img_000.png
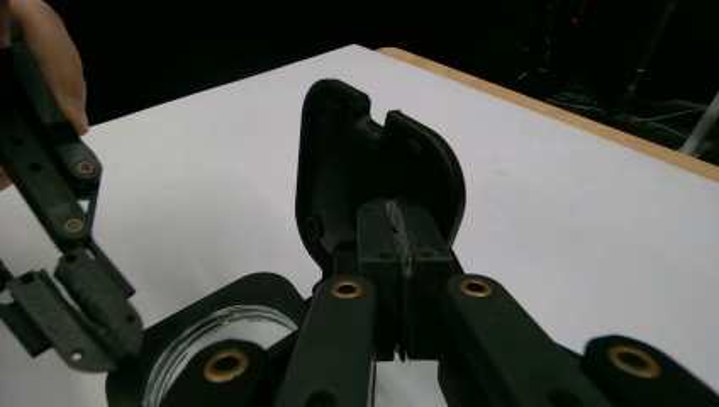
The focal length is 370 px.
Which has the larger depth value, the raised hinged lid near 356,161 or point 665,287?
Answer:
Point 665,287
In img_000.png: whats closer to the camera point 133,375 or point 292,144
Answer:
Point 133,375
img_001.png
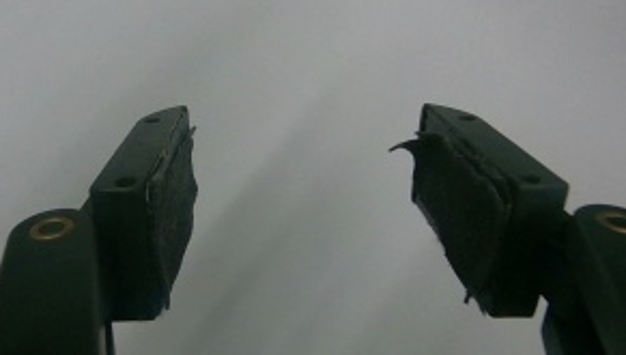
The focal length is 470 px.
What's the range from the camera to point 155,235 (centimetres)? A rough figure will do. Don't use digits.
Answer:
Eight centimetres
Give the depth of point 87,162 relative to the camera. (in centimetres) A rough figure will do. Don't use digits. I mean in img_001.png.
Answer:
Sixteen centimetres
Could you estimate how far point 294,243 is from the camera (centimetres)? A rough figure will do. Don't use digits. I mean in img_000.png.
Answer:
Twenty-eight centimetres
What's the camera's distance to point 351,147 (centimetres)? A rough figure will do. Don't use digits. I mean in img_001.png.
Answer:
Seventeen centimetres
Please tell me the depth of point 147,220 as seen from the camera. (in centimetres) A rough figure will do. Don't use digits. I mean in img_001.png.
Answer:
Seven centimetres
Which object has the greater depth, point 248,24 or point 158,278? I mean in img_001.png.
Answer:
Point 248,24
